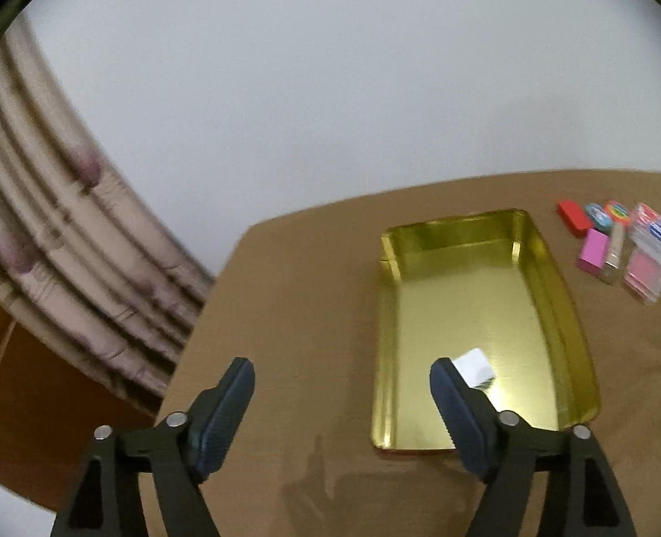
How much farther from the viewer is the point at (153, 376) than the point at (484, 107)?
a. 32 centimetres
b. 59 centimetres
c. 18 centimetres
a
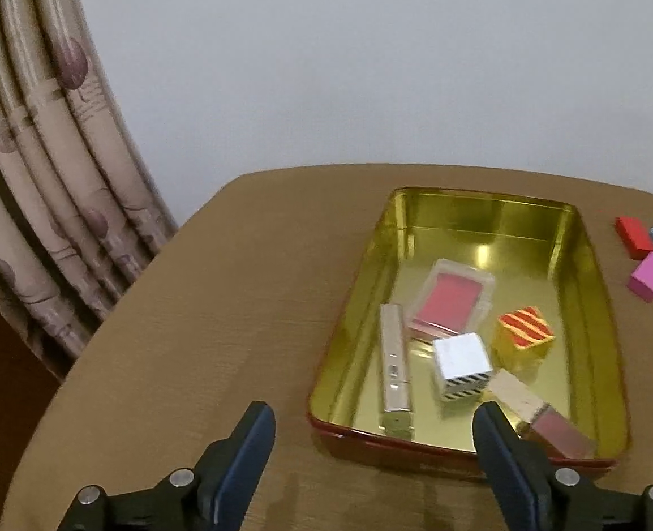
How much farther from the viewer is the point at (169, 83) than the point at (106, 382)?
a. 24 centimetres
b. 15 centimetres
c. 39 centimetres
a
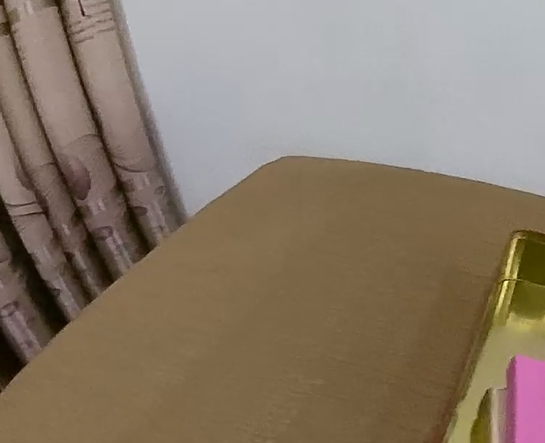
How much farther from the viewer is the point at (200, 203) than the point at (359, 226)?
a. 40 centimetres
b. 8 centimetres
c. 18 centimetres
a
